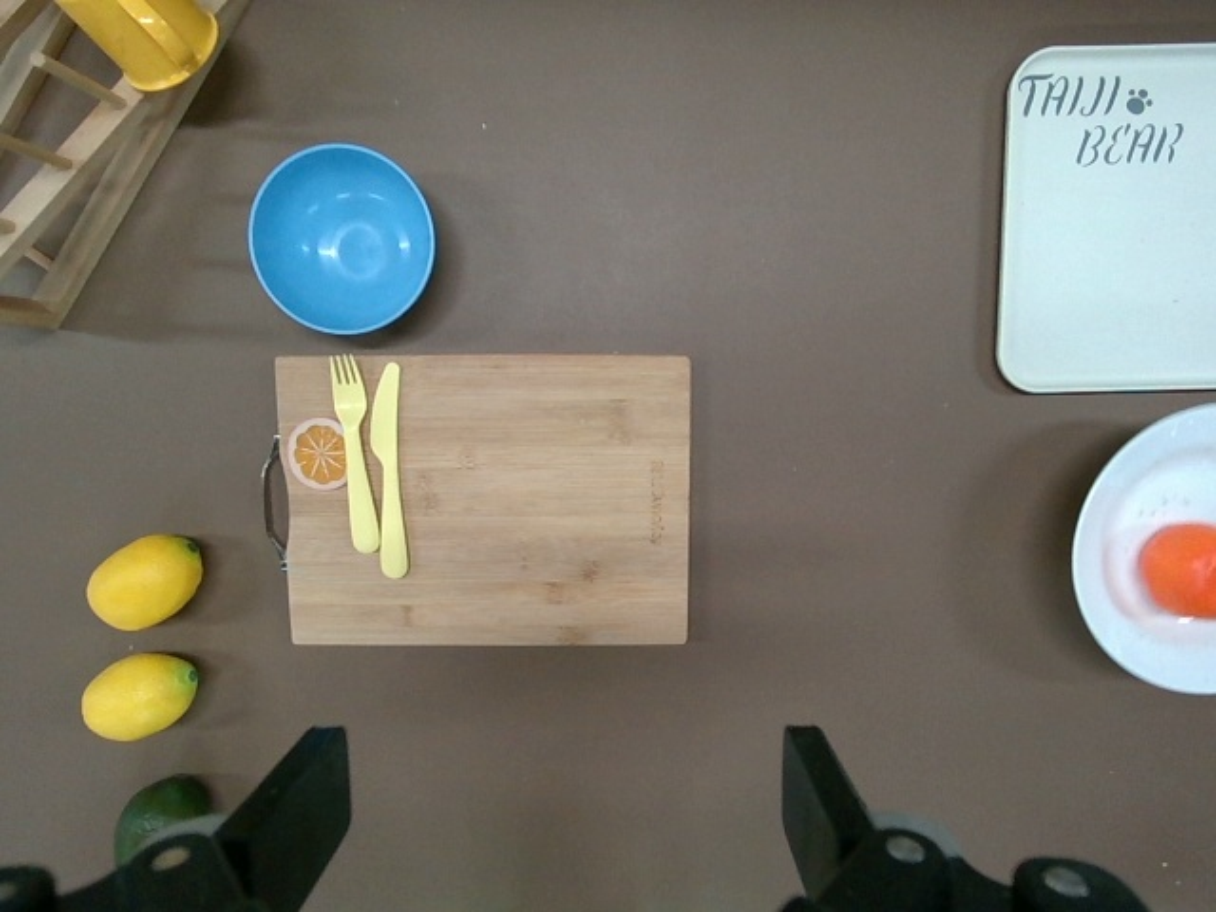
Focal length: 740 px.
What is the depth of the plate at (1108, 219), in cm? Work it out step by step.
Physical size ≈ 26.6 cm
Edge pixels: (1106, 46), (1106, 390)
Size in the image = 390 − 46 = 344 px
Distance from the camera = focal length × physical size ÷ size in the image = 740 × 26.6 ÷ 344 = 57.2 cm
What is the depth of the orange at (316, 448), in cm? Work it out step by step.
Physical size ≈ 5.6 cm
Edge pixels: (316, 418), (316, 489)
Size in the image = 489 − 418 = 71 px
Distance from the camera = focal length × physical size ÷ size in the image = 740 × 5.6 ÷ 71 = 58.4 cm
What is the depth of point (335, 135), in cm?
56.5
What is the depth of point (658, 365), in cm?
58.1
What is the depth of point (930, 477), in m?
0.609
